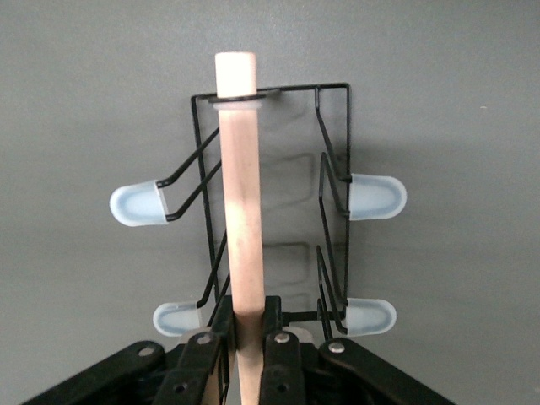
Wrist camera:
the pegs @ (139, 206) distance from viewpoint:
135 millimeters
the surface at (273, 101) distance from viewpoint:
274 millimeters
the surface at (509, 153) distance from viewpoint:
273 millimeters
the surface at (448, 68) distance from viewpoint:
257 millimeters
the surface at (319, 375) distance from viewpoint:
108 millimeters
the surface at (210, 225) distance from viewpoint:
312 millimeters
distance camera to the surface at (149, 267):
334 millimeters
